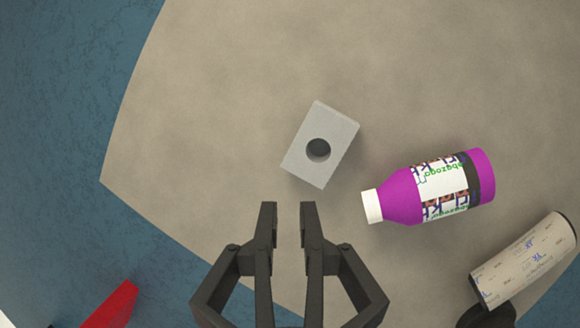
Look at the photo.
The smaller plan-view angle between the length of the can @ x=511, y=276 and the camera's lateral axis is 39 degrees.
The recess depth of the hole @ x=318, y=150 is 2.2 centimeters.
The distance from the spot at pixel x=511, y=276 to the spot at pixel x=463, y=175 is 14.0 centimeters.
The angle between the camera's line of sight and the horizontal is 71 degrees.
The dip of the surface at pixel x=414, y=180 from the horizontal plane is 53 degrees.
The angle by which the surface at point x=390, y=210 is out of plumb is 60 degrees.
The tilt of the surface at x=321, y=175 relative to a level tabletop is 0 degrees.
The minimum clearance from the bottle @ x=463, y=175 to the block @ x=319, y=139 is 3.1 centimeters.
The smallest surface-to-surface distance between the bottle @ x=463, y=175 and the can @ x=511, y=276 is 8.2 centimeters.
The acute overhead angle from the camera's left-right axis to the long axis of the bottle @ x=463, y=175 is 18 degrees.
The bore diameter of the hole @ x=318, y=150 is 2.2 centimeters.
